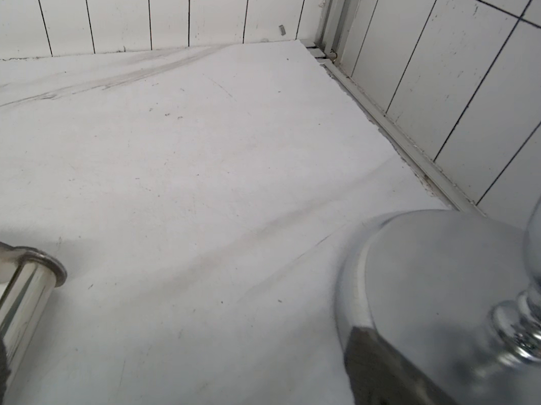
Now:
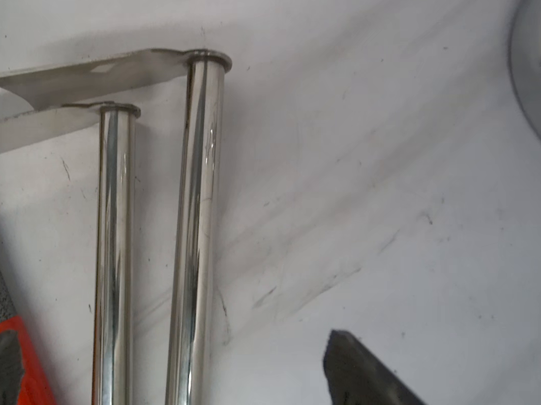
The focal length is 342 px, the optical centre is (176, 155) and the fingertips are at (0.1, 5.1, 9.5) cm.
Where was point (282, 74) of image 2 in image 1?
[123, 298]
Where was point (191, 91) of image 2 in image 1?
[9, 291]
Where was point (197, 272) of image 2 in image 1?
out of view
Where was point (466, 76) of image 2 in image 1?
[300, 334]
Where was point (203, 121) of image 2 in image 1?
[7, 327]
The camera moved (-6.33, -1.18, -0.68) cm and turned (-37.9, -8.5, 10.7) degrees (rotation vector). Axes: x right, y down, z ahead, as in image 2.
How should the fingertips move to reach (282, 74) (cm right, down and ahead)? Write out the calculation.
In image 1: (123, 298)
Lens distortion: small
Corrected for the turn = (123, 298) rotated by (37.9, 8.5, -10.7) degrees = (182, 65)
Shift in x = 182 - 282 = -100 px
Pixels from centre = 182 - 176 = 6 px
Depth = (focal length × move right - pixels from centre × move ahead) / shift = (342 × (-6.33) - 6 × (-0.68)) / (-100) = (-2164.86 - (-4.08)) / (-100) = -2160.78 / (-100) = 21.6 cm
Right of the camera ≈ 6.7 cm
Down from the camera ≈ -4.8 cm
From the fingertips = (right, down, depth) - fingertips = (6.7, -4.8, 21.6) - (0.1, 5.1, 9.5) = (6.6, -9.9, 12.1) cm
Between the fingers? no
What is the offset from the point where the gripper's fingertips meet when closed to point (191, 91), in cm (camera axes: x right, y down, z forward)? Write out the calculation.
In image 1: (9, 291)
Lens distortion: small
Corrected for the turn = (9, 291) rotated by (37.9, 8.5, -10.7) degrees = (80, 77)
Shift in x = 80 - 191 = -111 px
Pixels from centre = 80 - 176 = -96 px
Depth = (focal length × move right - pixels from centre × move ahead) / shift = (342 × (-6.33) - (-96) × (-0.68)) / (-111) = (-2164.86 - 65.28) / (-111) = -2230.14 / (-111) = 20.1 cm
Right of the camera ≈ 0.9 cm
Down from the camera ≈ -3.5 cm
From the fingertips = (right, down, depth) - fingertips = (0.9, -3.5, 20.1) - (0.1, 5.1, 9.5) = (0.8, -8.6, 10.6) cm
Between the fingers? no
